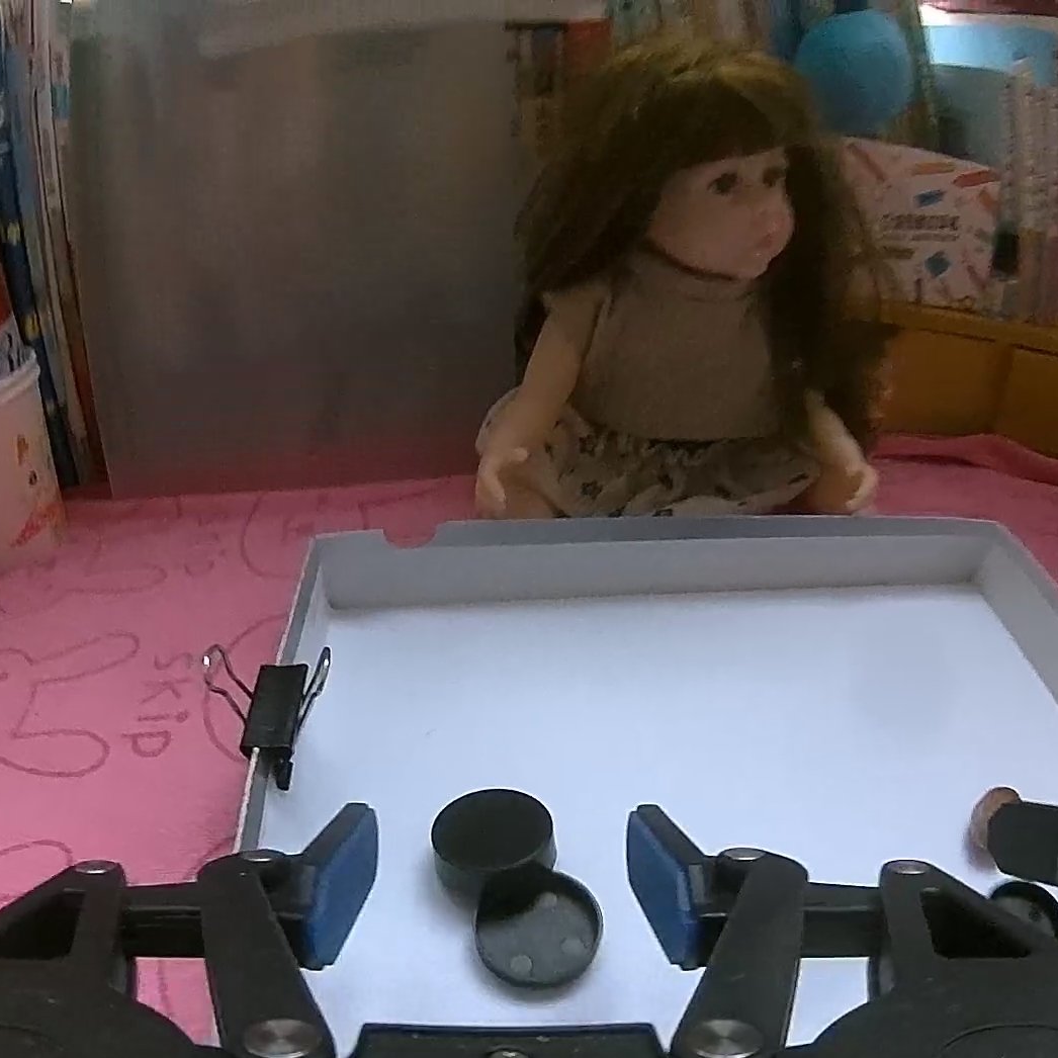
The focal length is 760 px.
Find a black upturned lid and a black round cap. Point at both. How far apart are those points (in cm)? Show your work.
Black upturned lid: pixel (537, 929), depth ≈ 18.8 cm
Black round cap: pixel (494, 838), depth ≈ 20.0 cm
Gap across the image ≈ 2.5 cm
Depth gap = 20.0 − 18.8 = 1.2 cm
Total distance = √(gap across the image² + depth gap²) = √(2.5² + 1.2²) = 2.8 cm
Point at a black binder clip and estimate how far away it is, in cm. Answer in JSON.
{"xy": [279, 711], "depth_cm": 20.9}
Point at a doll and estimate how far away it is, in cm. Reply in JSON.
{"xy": [699, 335], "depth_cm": 30.5}
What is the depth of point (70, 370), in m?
0.342
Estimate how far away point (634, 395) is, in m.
0.328
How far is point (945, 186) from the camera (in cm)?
33.0
